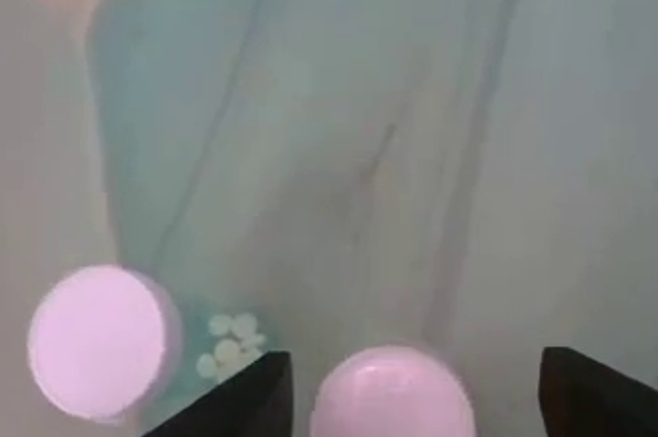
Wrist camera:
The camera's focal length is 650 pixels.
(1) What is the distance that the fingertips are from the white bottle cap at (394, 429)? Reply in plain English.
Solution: From the end effector fingertips to the white bottle cap at (394, 429) it is 0.017 m.
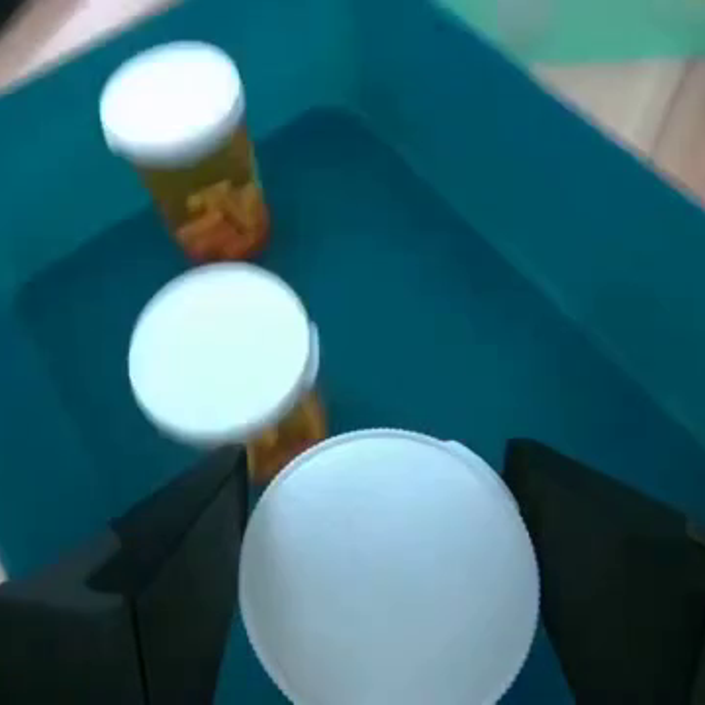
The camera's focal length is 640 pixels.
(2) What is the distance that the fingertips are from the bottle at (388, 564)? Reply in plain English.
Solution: From the end effector fingertips to the bottle at (388, 564) it is 0.023 m.
